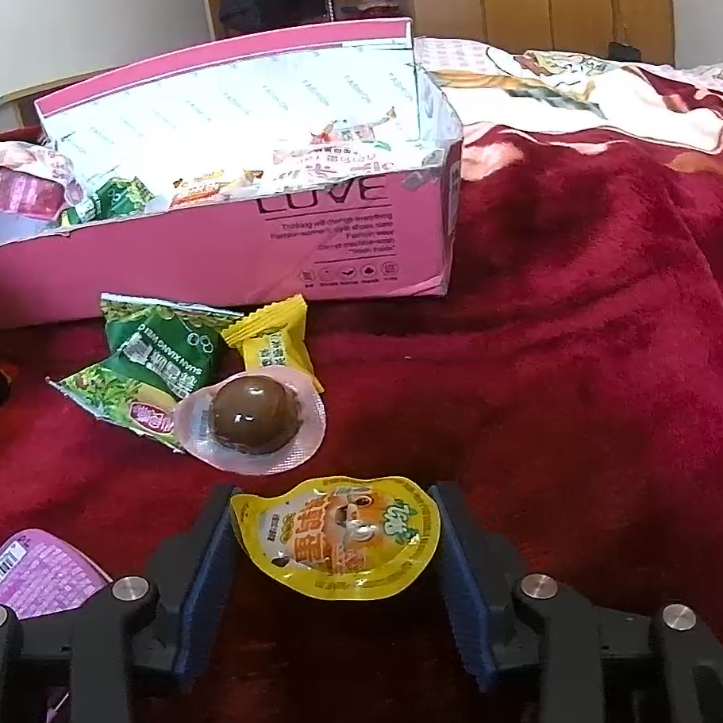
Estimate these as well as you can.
Between the box seen at [374, 235] and the brown packaged egg seen at [263, 421], the object deeper in the scene is the box.
The estimated width of the brown packaged egg seen at [263, 421] is 0.03m.
Out of the red blanket seen at [695, 382] and the yellow candy seen at [272, 335], the one further from the camera is the yellow candy.
